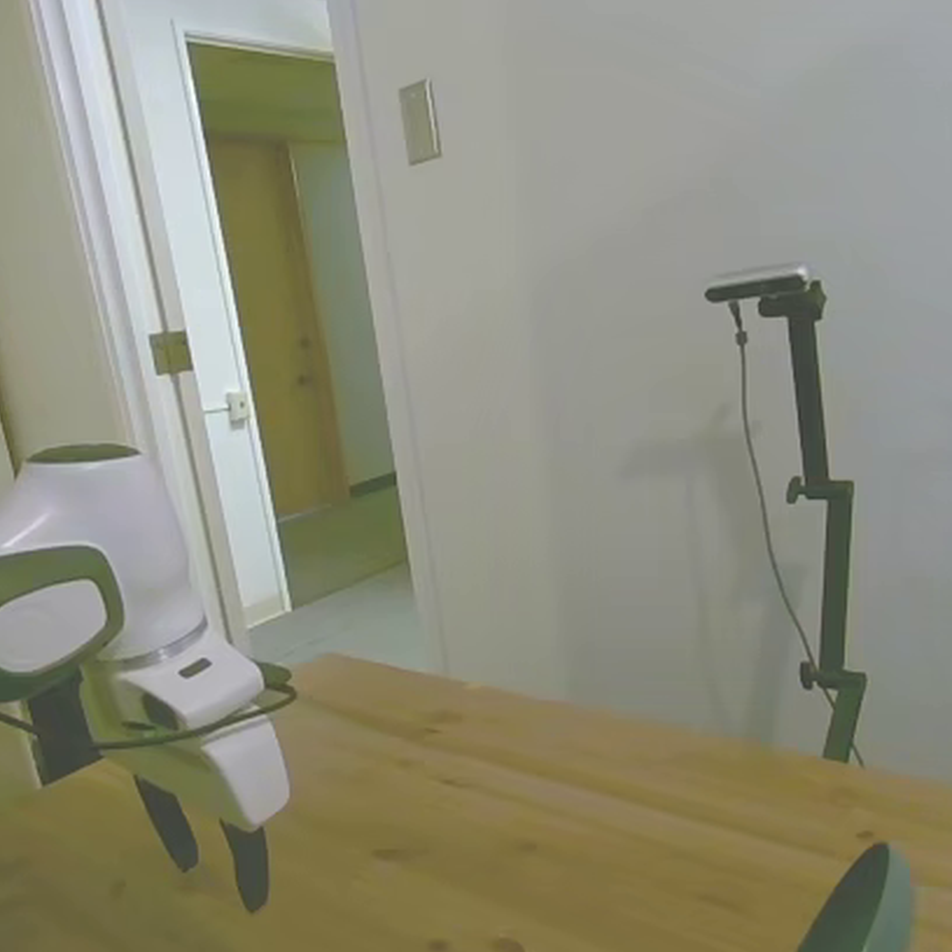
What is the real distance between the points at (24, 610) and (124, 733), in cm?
19.4
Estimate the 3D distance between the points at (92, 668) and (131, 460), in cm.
14.1
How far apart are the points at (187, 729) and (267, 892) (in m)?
0.182
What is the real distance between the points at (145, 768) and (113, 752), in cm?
4.6
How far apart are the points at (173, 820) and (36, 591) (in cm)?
27.7
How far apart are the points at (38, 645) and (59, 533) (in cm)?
6.8
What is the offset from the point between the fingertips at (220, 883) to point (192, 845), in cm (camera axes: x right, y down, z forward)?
-2.9, -2.1, 2.4
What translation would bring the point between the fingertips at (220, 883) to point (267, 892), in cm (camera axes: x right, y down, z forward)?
4.2, -0.3, -2.7
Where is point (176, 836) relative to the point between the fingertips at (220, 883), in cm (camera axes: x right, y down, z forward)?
-3.8, -3.3, 1.1
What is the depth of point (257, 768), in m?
0.601
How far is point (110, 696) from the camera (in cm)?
60.9
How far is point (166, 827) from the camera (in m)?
0.716
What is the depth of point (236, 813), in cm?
60.7
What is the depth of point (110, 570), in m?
0.554
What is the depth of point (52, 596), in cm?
52.5
